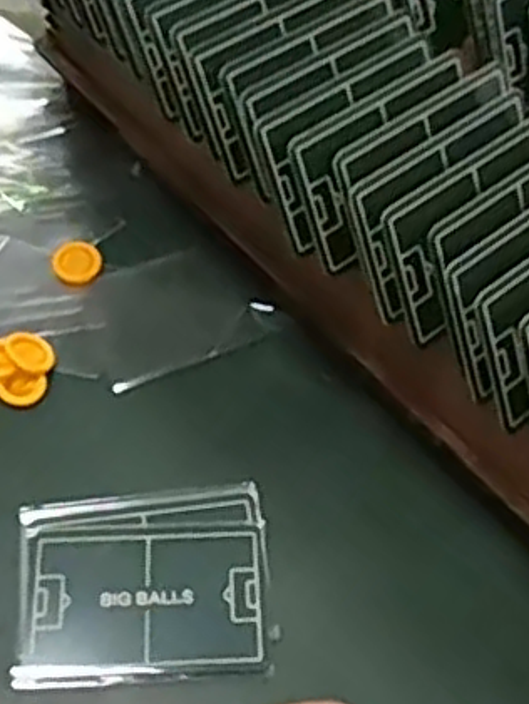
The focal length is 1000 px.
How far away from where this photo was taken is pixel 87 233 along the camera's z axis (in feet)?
1.457

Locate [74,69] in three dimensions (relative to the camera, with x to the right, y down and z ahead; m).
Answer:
(-0.091, -0.135, 0.476)

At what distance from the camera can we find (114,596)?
1.158ft

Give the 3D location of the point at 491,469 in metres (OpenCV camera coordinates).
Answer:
(0.083, 0.043, 0.365)

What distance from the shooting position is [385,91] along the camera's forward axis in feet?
1.159

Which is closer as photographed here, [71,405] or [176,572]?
[176,572]

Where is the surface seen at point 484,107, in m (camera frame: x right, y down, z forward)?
(0.078, -0.087, 0.353)

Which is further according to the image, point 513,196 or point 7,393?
point 7,393

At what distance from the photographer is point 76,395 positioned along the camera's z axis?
1.326ft

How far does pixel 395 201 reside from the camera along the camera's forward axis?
0.326 metres

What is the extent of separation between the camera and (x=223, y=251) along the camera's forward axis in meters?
0.440

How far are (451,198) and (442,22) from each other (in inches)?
4.85

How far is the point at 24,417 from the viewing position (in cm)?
39.7

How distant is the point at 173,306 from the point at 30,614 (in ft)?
0.461

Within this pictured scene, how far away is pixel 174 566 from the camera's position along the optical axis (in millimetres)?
361

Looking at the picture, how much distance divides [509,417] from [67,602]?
166 millimetres

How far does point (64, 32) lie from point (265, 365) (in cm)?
19.2

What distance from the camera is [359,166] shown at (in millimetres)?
333

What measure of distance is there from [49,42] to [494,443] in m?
0.288
